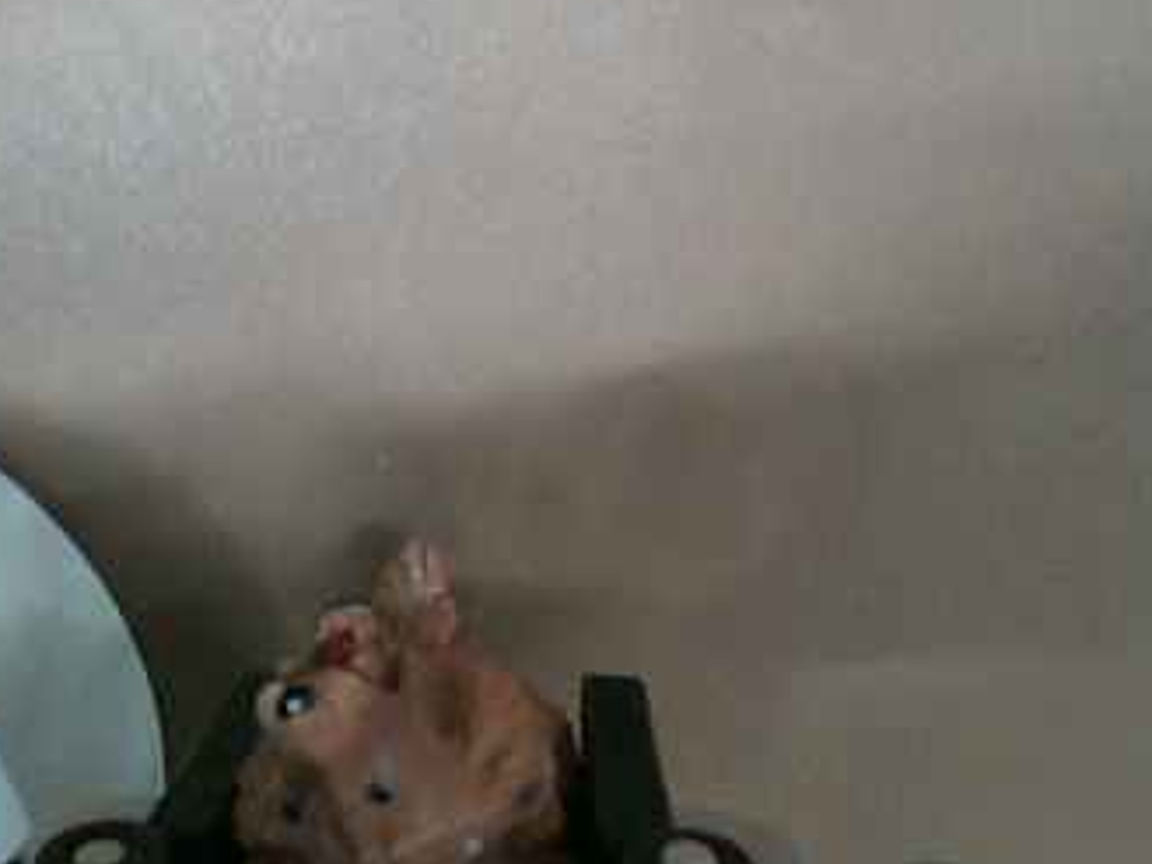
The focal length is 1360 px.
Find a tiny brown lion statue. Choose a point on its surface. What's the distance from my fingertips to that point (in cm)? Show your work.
Where the fingertips would meet: pixel (437, 807), depth: about 16.4 cm
Tiny brown lion statue: pixel (407, 788), depth: about 12.2 cm
Forward = object depth - fingertip depth = 12.2 - 16.4 = -4.2 cm
Right of the fingertips: about 0.0 cm
Down from the fingertips: about -1.8 cm
Total distance = sqrt(forward^2 + right^2 + down^2) = sqrt((-4.2)^2 + 0.0^2 + (-1.8)^2) = 4.6 cm
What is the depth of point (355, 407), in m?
0.193
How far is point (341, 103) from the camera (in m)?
0.182
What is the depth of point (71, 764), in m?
0.186
